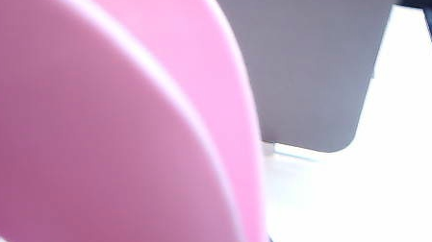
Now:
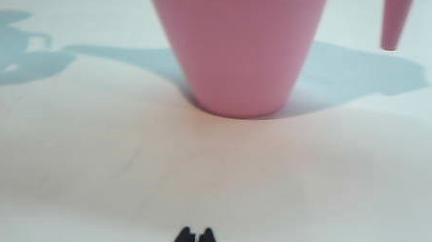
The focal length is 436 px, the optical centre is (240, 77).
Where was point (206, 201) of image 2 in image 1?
out of view
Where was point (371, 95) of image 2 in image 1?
out of view
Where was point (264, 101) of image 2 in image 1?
out of view
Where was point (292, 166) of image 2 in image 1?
out of view
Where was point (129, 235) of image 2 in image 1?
out of view
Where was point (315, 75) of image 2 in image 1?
out of view
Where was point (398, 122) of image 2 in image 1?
out of view
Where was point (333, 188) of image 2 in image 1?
out of view
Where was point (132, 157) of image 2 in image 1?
out of view
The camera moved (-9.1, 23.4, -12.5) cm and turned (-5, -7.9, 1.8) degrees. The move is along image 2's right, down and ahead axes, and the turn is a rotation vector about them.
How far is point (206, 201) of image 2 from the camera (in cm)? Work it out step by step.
In image 1: out of view, so can't triangulate
Depth by eye: about 28.4 cm
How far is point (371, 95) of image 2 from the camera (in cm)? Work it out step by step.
In image 1: out of view, so can't triangulate
Depth by eye: about 38.2 cm
